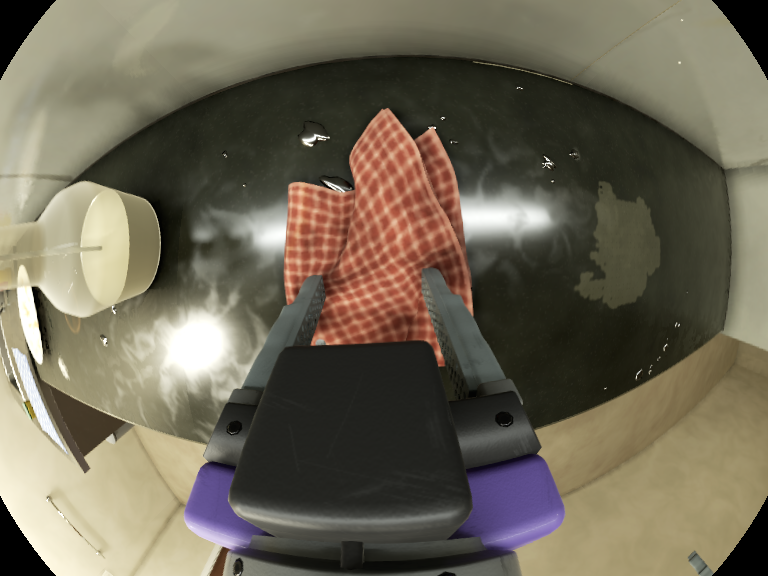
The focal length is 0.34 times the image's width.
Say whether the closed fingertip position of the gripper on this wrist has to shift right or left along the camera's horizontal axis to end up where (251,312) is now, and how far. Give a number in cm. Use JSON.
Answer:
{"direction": "left", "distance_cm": 9.0}

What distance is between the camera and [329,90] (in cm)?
15.2

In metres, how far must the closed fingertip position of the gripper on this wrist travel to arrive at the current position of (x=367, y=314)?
0.021

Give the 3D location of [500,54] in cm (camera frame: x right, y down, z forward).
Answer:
(9.2, -18.4, 13.5)

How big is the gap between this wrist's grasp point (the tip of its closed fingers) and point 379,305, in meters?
0.015

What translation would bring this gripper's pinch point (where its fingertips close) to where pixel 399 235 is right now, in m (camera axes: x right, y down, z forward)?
(0.016, -0.027, -0.019)

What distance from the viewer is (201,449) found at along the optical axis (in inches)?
48.55

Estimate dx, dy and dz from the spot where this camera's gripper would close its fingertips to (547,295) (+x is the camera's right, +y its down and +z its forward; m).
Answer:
(0.134, 0.009, 0.009)

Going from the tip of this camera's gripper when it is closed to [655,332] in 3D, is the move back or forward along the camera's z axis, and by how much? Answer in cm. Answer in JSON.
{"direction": "forward", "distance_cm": 1.9}

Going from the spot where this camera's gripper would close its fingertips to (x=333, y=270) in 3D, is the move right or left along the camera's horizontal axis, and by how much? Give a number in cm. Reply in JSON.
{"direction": "left", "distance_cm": 2.5}

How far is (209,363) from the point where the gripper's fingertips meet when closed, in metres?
0.156

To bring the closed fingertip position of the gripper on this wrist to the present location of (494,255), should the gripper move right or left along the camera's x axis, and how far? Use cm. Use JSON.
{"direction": "right", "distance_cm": 8.5}

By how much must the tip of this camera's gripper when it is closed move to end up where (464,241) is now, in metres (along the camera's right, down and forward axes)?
(0.061, -0.028, -0.001)

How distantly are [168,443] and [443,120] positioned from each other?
2337 millimetres

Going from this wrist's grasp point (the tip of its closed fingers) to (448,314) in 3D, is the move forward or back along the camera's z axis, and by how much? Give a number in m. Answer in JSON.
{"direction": "back", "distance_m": 0.053}

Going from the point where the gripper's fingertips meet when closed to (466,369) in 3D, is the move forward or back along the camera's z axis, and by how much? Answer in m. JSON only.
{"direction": "back", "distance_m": 0.084}

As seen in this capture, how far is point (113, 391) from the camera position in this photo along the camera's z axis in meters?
0.190

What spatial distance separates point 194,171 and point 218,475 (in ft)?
0.699

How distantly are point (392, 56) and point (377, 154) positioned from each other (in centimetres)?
9.9

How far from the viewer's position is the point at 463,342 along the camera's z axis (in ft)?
0.315
